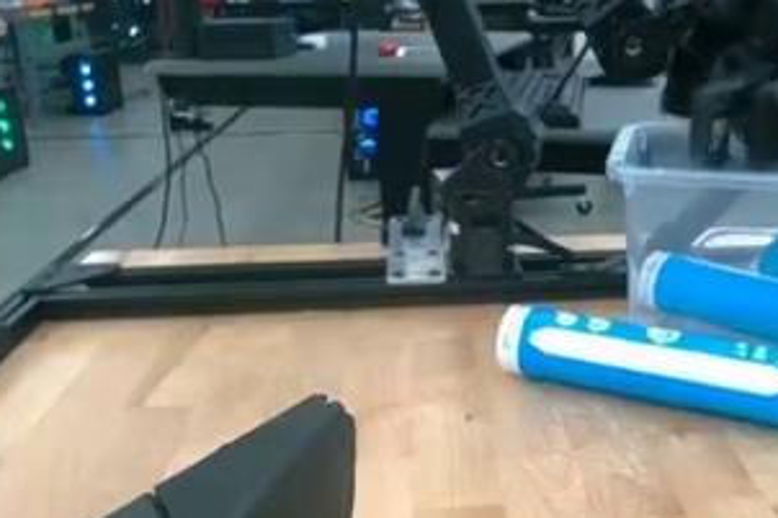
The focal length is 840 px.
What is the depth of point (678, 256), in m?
0.571
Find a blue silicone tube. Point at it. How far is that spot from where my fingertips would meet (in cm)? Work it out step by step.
Where the fingertips would meet: pixel (587, 406), depth ~ 11.0 cm
Blue silicone tube: pixel (735, 380), depth ~ 50.0 cm
Ahead = object depth - fingertip depth = 50.0 - 11.0 = 39.0 cm
Right of the fingertips ~ 12.5 cm
Down from the fingertips ~ 5.3 cm
Total distance = sqrt(ahead**2 + right**2 + down**2) = sqrt(39.0**2 + 12.5**2 + 5.3**2) = 41.3 cm
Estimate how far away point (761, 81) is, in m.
0.564
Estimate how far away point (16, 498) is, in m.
0.436
